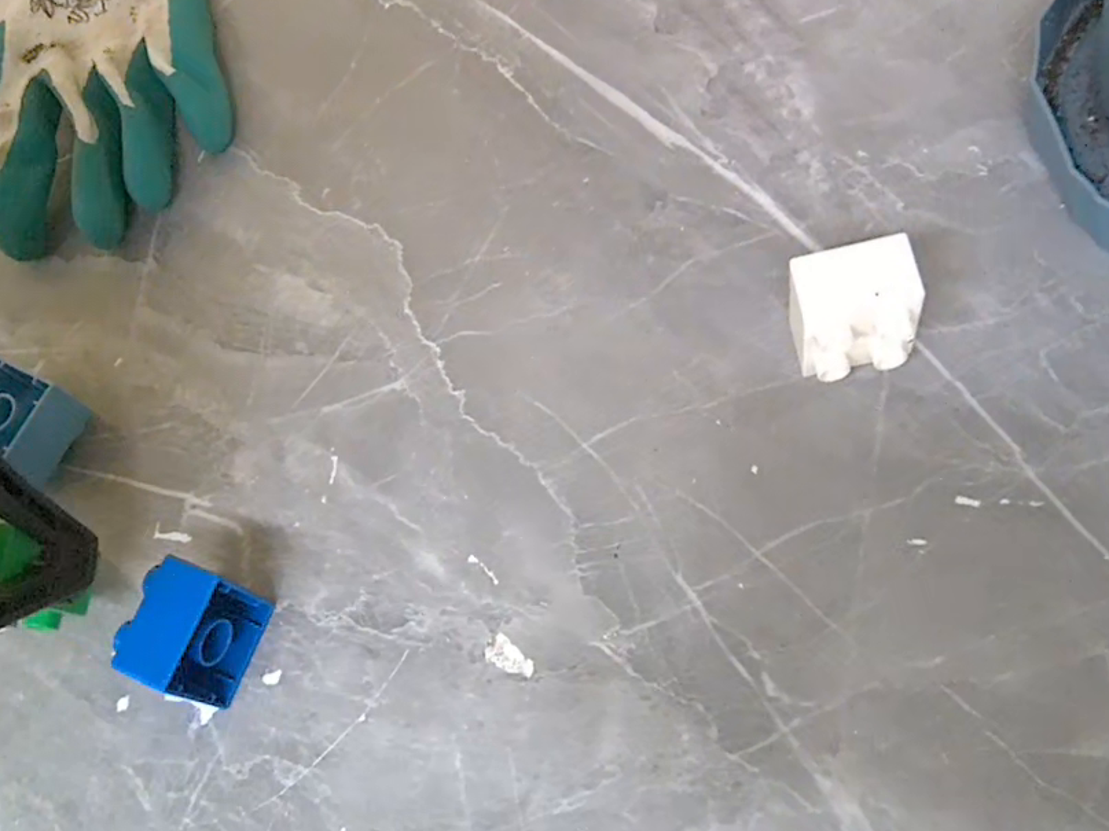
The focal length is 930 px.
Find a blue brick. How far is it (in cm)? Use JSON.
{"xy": [186, 640], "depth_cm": 25.0}
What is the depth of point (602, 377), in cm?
29.3
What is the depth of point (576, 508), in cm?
27.8
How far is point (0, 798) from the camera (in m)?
0.278
